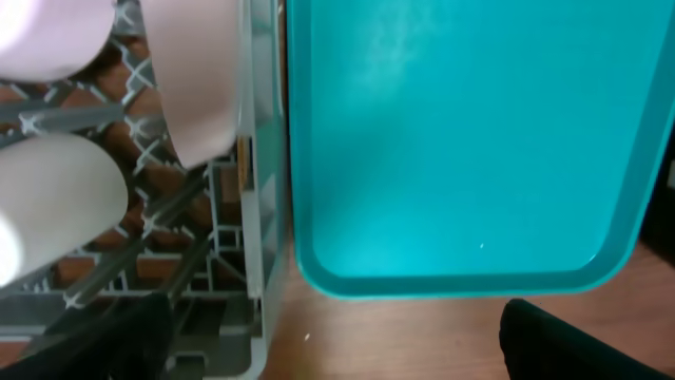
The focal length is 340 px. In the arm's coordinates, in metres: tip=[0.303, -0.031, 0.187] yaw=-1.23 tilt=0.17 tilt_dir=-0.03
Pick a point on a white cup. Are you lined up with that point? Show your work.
White cup: pixel (55, 31)
Spot straight below the gripper: (322, 163)
Offset right in the image: about -0.135 m
Offset up in the image: about 0.085 m
Image right, in the arm's axes = (cos(yaw), sin(yaw)) = (cos(-1.23), sin(-1.23)) = (0.334, -0.942)
Image up, in the arm's axes = (-sin(yaw), cos(yaw)) = (0.942, 0.334)
Move = offset right * image right + offset up * image up = -0.135 * (0.334, -0.942) + 0.085 * (0.942, 0.334) = (0.035, 0.156) m
New position = tip + move = (0.303, -0.031) + (0.035, 0.156) = (0.338, 0.125) m
Distance to move = sqrt(0.035^2 + 0.156^2) = 0.160 m
Lined up (within 0.02 m)? 0.160 >= 0.02, so no
